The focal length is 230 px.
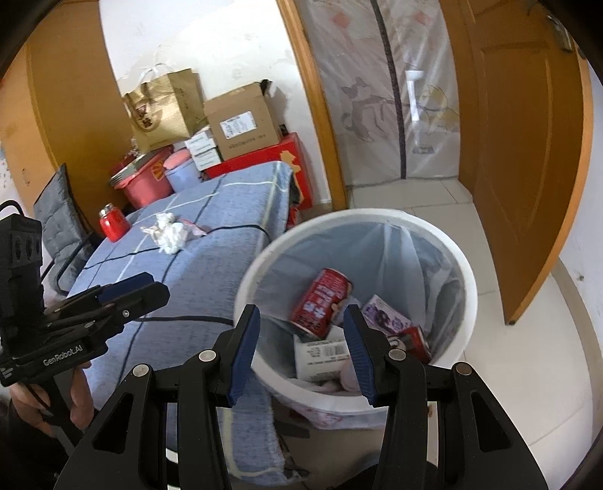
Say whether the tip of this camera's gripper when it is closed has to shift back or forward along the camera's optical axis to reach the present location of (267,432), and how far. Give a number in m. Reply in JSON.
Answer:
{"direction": "forward", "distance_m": 0.036}

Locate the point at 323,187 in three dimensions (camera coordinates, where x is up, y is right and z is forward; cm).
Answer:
(32.6, 11.6, 110.2)

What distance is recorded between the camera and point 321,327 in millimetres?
267

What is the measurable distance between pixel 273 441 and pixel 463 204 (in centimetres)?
132.5

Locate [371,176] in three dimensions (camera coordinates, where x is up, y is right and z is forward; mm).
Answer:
(474, 438, 1326)

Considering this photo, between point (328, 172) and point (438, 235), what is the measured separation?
896 mm

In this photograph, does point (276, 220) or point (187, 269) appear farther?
point (276, 220)

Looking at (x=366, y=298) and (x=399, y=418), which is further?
(x=366, y=298)

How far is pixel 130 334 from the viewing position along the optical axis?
9.14 inches

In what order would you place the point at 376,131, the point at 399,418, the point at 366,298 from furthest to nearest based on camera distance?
the point at 376,131 → the point at 366,298 → the point at 399,418

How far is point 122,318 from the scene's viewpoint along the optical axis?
11.6cm

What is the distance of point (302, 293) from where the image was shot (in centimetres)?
31.8

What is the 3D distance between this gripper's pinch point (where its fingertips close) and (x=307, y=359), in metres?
0.13

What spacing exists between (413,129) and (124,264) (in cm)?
141.6

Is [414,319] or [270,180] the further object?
[270,180]

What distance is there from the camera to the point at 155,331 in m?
0.23

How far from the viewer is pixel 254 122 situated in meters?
0.76

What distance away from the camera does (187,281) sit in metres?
0.28

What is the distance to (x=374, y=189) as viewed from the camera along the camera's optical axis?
4.297 feet

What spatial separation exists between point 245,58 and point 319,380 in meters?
1.10

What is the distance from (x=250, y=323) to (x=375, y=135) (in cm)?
132.4

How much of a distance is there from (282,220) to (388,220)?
193 mm

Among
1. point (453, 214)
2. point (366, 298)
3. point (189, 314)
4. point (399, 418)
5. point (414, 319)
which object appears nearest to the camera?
point (399, 418)

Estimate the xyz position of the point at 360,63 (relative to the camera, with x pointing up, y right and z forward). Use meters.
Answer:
(0.968, 0.311, 0.855)

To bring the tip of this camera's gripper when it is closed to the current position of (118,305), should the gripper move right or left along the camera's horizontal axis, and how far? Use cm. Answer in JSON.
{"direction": "left", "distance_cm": 12.2}

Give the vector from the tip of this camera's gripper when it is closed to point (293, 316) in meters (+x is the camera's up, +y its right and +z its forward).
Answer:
(-0.040, -0.008, 0.145)

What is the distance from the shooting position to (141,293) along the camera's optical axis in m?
0.13
